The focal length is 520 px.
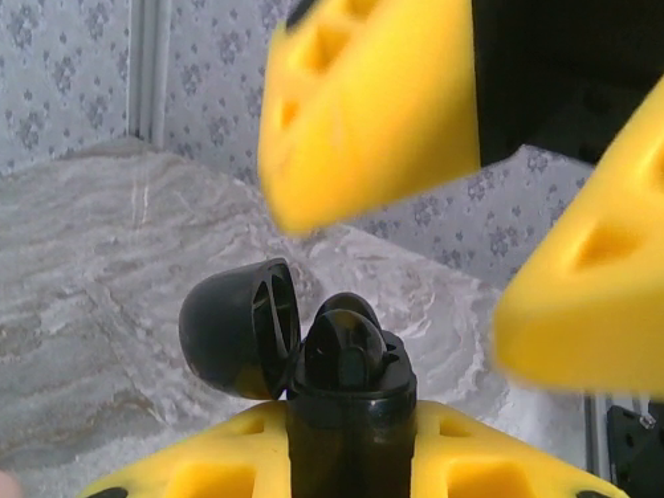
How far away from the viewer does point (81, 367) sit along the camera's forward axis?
1.386 ft

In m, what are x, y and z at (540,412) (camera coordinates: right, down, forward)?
(0.200, 0.157, 0.496)

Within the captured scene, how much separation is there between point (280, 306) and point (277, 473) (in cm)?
3.0

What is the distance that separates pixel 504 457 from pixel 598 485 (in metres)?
0.011

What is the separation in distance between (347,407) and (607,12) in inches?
3.72

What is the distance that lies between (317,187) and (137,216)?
0.581 metres

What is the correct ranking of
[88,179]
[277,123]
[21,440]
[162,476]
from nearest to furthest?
[162,476] < [277,123] < [21,440] < [88,179]

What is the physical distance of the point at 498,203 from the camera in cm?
69.9

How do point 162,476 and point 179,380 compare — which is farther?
point 179,380

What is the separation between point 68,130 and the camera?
0.732m

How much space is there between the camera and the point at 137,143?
31.06 inches

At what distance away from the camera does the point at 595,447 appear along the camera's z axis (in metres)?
0.473

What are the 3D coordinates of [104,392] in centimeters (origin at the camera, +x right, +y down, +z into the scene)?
(-17.8, 11.2, 40.8)

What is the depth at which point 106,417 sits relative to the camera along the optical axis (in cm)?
38.9

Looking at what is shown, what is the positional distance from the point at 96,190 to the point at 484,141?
62.6 centimetres

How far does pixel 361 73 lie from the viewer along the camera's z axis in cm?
8.8

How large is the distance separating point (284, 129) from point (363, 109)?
0.015 metres

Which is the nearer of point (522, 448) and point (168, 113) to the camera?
point (522, 448)

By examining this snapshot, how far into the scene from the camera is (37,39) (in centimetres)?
63.4

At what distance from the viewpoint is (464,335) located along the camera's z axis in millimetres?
570

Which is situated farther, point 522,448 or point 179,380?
point 179,380

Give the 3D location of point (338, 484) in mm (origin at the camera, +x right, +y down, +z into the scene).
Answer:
(1, 33, 73)

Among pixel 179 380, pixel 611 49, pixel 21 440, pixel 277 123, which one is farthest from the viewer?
pixel 179 380
